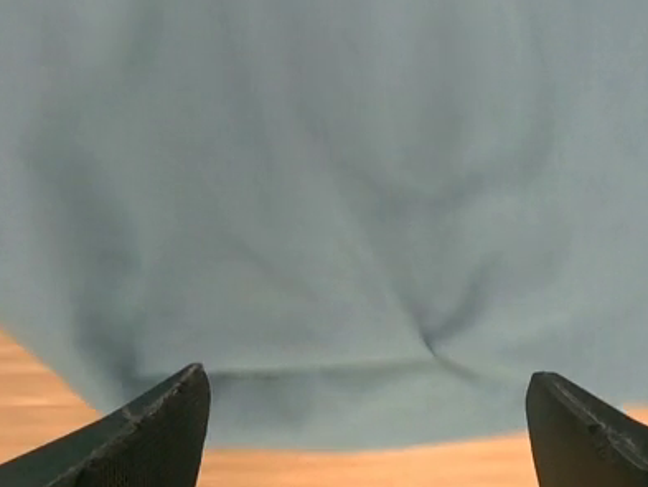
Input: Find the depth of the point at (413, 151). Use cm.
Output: 28.3 cm or so.
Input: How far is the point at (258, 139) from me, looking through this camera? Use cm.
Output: Somewhere near 28.7 cm.
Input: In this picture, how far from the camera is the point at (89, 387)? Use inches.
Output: Estimated at 12.3 in.
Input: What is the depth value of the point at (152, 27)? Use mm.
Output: Somewhere near 281 mm.
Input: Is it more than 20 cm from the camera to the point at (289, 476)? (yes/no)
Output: Yes
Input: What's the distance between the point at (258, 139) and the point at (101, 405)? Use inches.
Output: Just about 5.8 in.
